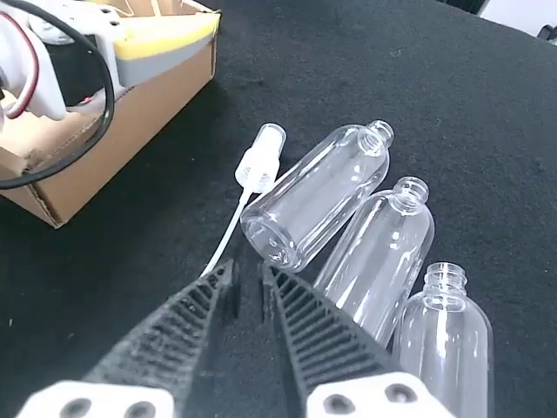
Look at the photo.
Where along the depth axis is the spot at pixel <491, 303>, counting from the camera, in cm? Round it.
20 cm
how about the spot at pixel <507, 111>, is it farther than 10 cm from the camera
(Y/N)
Y
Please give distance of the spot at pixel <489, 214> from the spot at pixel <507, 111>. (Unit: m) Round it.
0.09 m
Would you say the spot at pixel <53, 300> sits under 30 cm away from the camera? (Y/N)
Y
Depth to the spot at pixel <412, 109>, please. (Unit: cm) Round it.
26 cm
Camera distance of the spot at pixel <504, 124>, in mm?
266 mm
